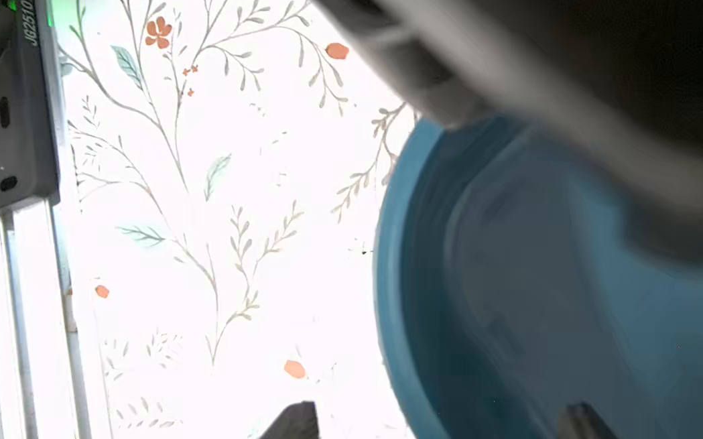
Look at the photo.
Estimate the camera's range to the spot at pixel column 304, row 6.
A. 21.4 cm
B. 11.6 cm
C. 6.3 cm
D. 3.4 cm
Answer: A
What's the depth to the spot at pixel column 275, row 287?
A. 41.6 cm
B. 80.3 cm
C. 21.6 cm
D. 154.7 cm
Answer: C
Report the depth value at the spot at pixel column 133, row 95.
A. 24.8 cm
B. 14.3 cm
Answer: A
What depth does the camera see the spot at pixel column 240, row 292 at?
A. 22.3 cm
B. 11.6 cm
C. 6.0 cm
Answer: A
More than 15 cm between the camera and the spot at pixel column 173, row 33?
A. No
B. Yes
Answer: B
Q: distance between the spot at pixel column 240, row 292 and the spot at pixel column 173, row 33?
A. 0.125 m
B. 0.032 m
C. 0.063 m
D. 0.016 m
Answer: A
